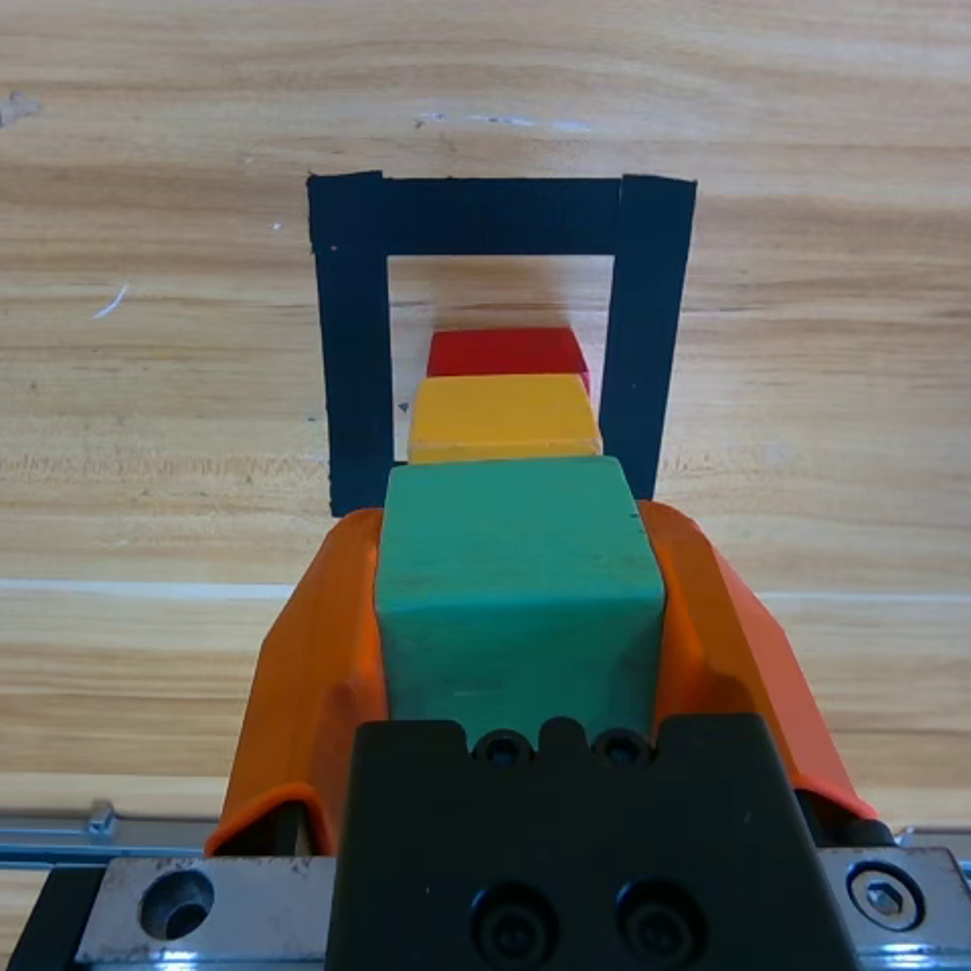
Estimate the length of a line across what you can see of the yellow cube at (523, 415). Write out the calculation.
True size: about 3.6 cm
Endpoints: (413, 421), (591, 412)
Size in pixels = sqrt((591 - 413)^2 + (421 - 412)^2) = 178 px
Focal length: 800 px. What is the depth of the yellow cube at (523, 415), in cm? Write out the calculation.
Distance from the camera = focal length * true size / size in pixels = 800 * 3.6 / 178 = 16.2 cm
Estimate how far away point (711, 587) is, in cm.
11.1
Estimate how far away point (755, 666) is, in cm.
9.8
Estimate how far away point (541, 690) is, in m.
0.120
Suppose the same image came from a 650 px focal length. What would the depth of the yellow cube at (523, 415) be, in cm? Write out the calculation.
Distance from the camera = focal length * true size / size in pixels = 650 * 3.6 / 178 = 13.1 cm
